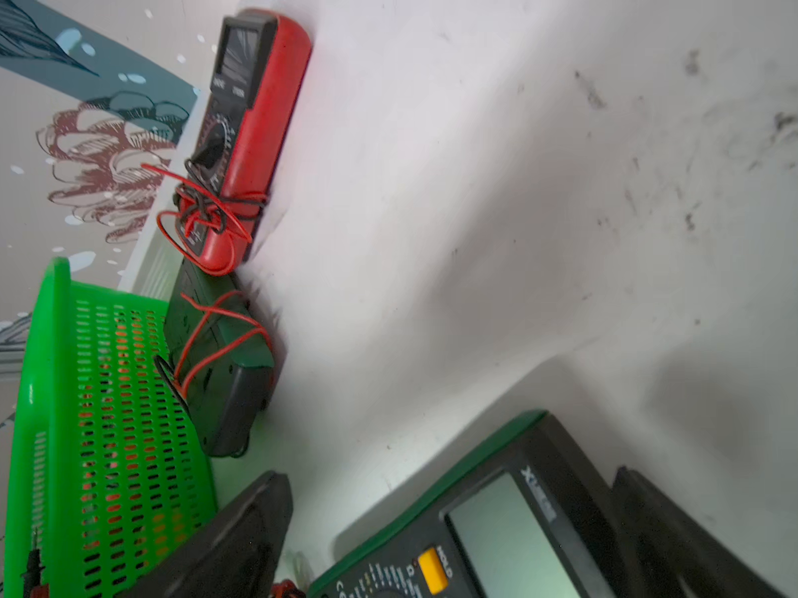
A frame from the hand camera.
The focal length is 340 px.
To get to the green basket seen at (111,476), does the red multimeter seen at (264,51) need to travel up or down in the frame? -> down
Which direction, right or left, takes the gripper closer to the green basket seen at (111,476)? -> left
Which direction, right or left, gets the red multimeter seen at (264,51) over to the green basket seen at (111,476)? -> left
